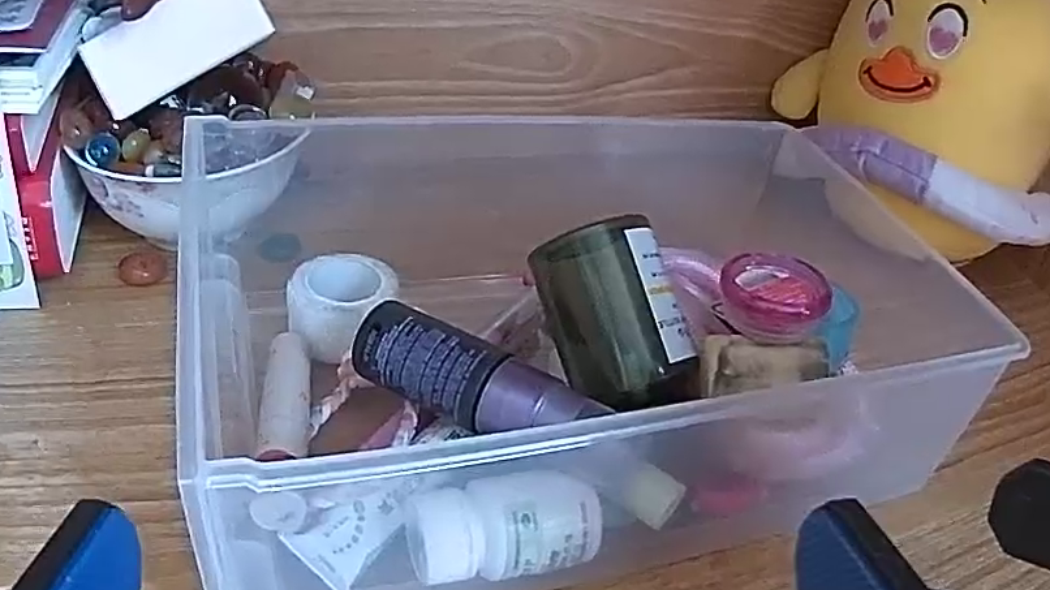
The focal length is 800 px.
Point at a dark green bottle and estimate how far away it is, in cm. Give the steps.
Pixel: (611, 306)
Endpoints: (553, 342), (676, 297)
Apparent size = √((676 − 553)² + (342 − 297)²) = 131 px
Real size ≈ 4.0 cm
Distance = focal length × real size / apparent size = 800 × 4.0 / 131 = 24.4 cm
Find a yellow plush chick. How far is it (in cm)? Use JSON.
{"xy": [943, 95], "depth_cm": 33.4}
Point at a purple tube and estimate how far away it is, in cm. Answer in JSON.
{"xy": [438, 365], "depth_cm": 22.3}
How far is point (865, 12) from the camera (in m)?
0.379
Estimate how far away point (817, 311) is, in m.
0.223
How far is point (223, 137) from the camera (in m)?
0.270
